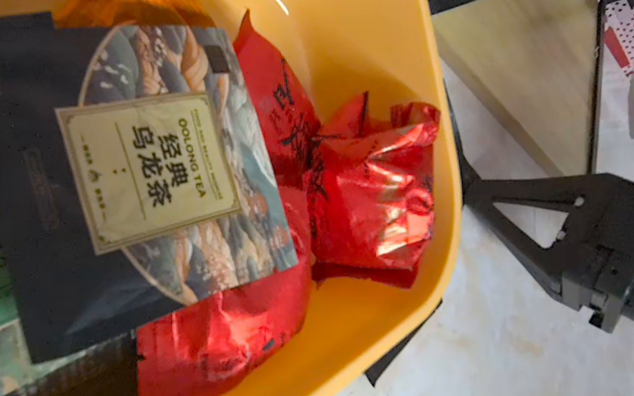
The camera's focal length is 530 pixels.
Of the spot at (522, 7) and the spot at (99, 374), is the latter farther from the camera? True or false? false
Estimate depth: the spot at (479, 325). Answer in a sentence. The spot at (479, 325) appears at a camera distance of 39.0cm.
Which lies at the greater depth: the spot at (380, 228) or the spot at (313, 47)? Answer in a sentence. Given the spot at (380, 228) and the spot at (313, 47), the farther one from the lens is the spot at (313, 47).
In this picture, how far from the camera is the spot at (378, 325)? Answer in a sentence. The estimated depth of the spot at (378, 325) from the camera is 20.3cm.
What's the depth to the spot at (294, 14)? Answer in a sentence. The depth of the spot at (294, 14) is 24.9cm.
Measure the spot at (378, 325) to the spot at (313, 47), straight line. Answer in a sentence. Between the spot at (378, 325) and the spot at (313, 47), the distance is 12.3cm.
